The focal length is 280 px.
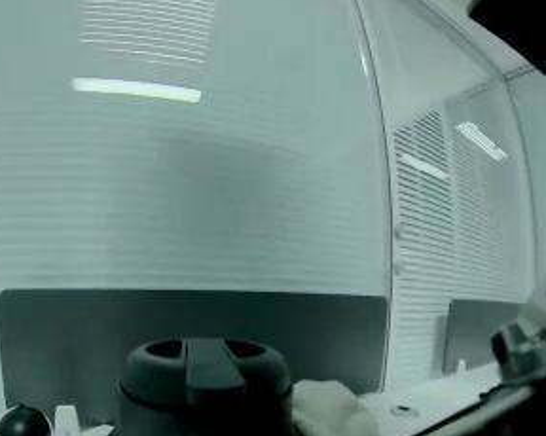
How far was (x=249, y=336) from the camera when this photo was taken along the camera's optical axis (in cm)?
49.6

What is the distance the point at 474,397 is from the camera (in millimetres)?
608

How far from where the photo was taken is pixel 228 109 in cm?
65.0

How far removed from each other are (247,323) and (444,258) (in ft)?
2.317

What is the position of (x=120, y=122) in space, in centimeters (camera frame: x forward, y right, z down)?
(53.8, -28.9, -20.7)

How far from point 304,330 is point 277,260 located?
0.158 m

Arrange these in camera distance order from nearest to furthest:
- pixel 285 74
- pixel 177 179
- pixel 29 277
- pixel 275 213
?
pixel 29 277
pixel 177 179
pixel 275 213
pixel 285 74

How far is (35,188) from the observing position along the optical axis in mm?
434

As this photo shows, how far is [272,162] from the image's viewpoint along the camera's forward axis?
0.663m

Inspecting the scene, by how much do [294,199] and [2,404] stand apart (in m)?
0.733

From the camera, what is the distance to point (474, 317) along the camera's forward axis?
0.890 m

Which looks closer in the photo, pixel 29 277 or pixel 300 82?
pixel 29 277

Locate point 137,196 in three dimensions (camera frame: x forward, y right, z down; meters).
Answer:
(0.516, -0.251, -0.052)

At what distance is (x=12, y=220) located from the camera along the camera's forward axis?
40.0 cm

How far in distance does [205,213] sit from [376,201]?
0.459 meters

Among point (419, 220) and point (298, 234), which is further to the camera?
point (419, 220)

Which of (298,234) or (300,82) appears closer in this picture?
(298,234)

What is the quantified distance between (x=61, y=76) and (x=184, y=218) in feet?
1.332

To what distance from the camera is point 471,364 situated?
85.3 centimetres

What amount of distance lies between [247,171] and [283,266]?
215mm

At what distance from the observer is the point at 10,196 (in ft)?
1.342

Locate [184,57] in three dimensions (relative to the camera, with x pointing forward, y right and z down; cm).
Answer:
(63.9, -18.1, -37.5)

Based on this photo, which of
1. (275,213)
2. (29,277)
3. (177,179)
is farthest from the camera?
(275,213)
